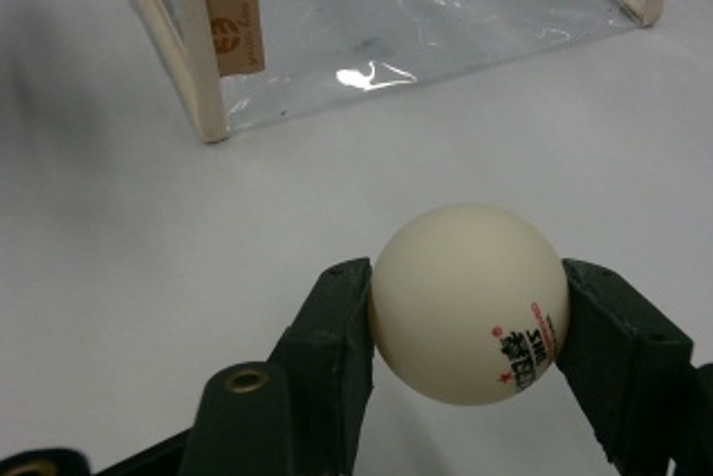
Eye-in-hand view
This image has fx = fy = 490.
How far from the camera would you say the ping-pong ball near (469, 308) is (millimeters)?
71 mm.
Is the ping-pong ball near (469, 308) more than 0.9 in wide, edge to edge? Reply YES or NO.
YES
